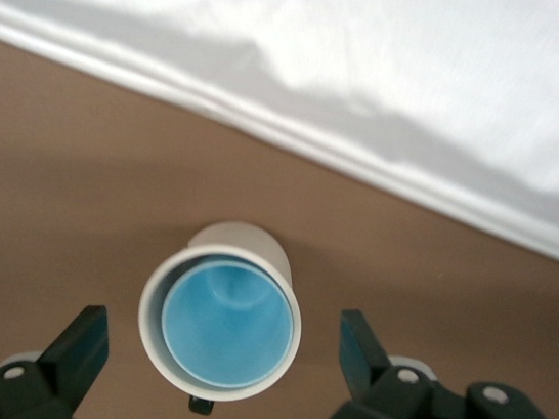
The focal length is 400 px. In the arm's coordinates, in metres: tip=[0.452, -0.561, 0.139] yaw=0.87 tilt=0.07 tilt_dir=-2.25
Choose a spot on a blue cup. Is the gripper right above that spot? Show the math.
Blue cup: at (227, 313)
Going straight down, the gripper lands at: (241, 272)
Gap right in the image ≈ -0.015 m
Gap up in the image ≈ -0.043 m
Image right, in the arm's axes = (cos(yaw), sin(yaw)) = (cos(0.87), sin(0.87)) = (0.645, 0.764)
Image up, in the arm's axes = (-sin(yaw), cos(yaw)) = (-0.764, 0.645)
Move = gap right · image right + gap up · image up = -0.015 · (0.645, 0.764) + (-0.043) · (-0.764, 0.645) = (0.023, -0.039) m
Target = tip + move = (0.452, -0.561) + (0.023, -0.039) = (0.475, -0.600) m
Distance to move = √(0.023² + (-0.039)²) = 0.045 m
Lined up (within 0.02 m)? 0.045 ≥ 0.02, so no
